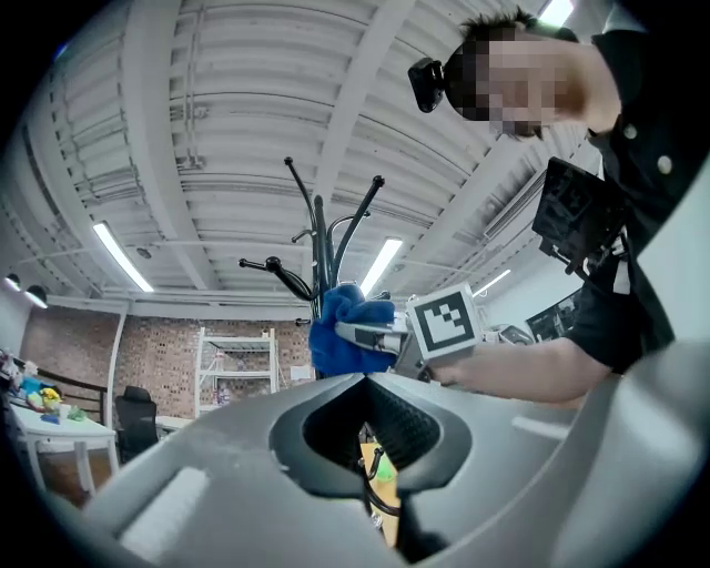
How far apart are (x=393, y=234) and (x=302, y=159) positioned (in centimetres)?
154.5

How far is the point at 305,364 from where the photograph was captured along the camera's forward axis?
2.52 metres

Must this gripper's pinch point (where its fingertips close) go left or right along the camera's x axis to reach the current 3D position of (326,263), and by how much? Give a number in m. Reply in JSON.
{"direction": "left", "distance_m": 0.080}

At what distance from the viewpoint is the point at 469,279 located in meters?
3.65

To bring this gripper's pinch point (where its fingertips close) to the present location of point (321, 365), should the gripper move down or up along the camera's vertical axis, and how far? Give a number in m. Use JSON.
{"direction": "down", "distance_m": 0.062}

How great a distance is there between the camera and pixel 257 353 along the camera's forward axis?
2288mm

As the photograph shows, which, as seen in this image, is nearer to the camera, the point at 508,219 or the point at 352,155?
the point at 352,155

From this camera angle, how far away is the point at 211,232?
5.294ft

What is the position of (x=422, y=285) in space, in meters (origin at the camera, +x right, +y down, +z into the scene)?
(1.450, -0.114, 3.938)

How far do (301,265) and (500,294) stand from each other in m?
4.89

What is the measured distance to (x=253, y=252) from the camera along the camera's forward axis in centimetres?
208.4

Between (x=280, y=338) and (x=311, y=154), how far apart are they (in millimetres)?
2599

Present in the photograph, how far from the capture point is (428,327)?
0.578ft

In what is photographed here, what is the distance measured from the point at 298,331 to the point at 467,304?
2.94 metres

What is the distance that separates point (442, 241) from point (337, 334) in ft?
8.01

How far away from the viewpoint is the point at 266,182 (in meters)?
1.37

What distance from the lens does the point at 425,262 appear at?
2621 mm

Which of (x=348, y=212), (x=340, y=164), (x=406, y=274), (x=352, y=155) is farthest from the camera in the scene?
(x=406, y=274)

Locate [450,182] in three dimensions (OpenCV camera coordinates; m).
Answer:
(1.101, -1.346, 1.730)

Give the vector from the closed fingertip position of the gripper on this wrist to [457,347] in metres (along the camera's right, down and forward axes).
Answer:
(0.096, 0.009, 0.054)

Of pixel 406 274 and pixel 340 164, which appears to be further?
pixel 406 274

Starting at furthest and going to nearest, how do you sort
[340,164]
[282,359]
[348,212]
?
[282,359]
[348,212]
[340,164]

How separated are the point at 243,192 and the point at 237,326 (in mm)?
2076

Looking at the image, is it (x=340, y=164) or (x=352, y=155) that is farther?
(x=352, y=155)

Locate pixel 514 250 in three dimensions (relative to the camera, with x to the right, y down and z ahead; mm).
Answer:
(3524, -938, 3049)

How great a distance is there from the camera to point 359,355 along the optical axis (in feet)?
0.80

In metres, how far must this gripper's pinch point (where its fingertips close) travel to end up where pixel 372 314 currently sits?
0.12
